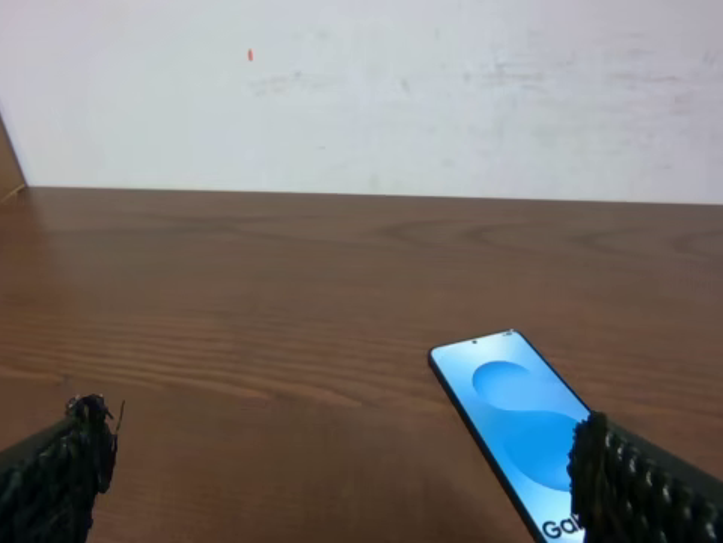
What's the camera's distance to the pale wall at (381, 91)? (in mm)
551 mm from the camera.
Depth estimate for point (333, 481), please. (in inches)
Around 11 in.
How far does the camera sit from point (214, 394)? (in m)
It's about 0.33 m away.
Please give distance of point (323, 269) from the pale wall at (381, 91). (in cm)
roughly 22 cm
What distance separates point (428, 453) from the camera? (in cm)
29 cm from the camera.
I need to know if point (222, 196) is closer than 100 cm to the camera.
Yes
